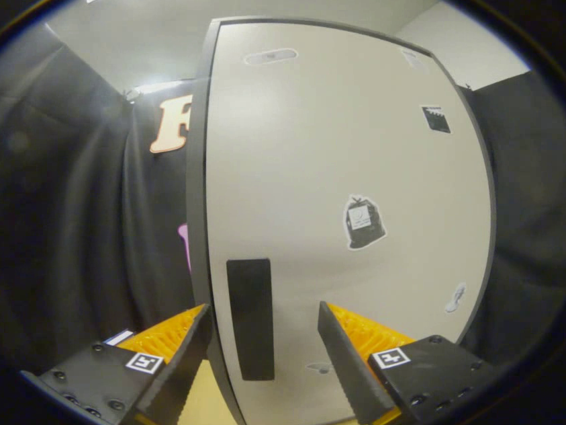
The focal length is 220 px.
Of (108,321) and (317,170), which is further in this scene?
(108,321)

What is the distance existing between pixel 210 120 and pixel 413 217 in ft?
0.695

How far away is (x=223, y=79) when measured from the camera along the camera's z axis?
0.178 meters

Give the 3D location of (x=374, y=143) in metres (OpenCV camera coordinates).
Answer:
(0.086, -0.073, 0.183)

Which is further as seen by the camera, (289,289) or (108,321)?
(108,321)

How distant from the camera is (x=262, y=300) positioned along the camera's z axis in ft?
0.548

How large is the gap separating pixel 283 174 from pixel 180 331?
0.488ft

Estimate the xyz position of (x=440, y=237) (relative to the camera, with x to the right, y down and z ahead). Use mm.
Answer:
(161, 28, 182)

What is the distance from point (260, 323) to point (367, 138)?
0.211m

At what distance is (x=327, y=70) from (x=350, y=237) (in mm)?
197

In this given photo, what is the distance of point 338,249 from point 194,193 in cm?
13.0

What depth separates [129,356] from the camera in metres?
0.054

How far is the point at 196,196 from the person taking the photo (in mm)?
170

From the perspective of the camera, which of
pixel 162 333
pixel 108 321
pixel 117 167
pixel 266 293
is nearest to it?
pixel 162 333

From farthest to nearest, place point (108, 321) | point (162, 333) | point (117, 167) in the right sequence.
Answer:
point (117, 167) → point (108, 321) → point (162, 333)

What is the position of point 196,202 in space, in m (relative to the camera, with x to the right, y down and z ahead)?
(-0.070, -0.009, 0.170)

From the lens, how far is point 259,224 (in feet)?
0.565

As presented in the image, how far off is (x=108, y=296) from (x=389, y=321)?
2.971 feet

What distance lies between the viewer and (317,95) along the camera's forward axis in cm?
18.3

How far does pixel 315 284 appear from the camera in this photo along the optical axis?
0.172 metres

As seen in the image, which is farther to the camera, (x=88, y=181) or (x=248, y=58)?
(x=88, y=181)

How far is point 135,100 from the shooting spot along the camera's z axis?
0.820 m

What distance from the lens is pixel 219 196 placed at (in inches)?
6.76
